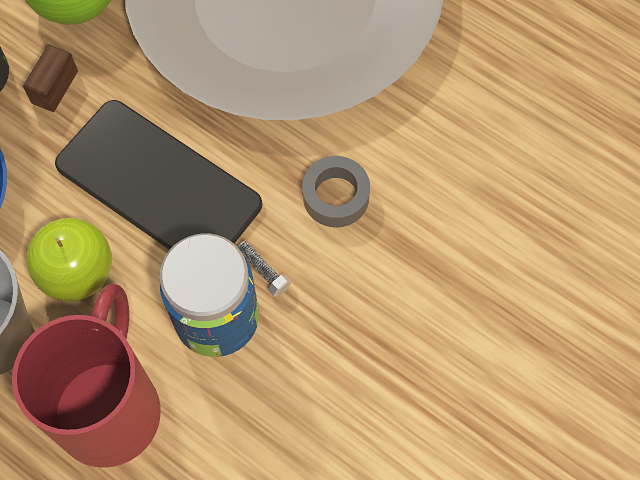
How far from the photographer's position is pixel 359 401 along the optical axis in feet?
2.544

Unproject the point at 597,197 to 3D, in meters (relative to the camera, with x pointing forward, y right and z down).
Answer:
(0.833, 0.212, -0.032)

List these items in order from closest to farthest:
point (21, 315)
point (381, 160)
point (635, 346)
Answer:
point (21, 315), point (635, 346), point (381, 160)

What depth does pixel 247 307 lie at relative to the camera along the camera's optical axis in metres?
0.729

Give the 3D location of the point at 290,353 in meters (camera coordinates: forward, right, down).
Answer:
(0.789, -0.021, 0.082)

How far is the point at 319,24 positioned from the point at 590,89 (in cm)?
22.3

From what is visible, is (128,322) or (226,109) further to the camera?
(226,109)

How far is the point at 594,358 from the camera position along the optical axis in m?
0.786

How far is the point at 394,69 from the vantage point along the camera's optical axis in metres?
0.850

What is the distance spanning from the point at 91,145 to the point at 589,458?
43.5 centimetres

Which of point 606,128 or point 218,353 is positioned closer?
point 218,353

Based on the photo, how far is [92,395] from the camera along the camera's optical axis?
2.540 feet

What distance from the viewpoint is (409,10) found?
879 mm

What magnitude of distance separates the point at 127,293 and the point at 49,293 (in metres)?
0.060

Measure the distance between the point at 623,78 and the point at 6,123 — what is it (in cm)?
49.0

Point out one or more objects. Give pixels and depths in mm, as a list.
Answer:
- block [50,78]: 840 mm

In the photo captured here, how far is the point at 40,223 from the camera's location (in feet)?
2.716

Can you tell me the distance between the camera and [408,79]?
872mm
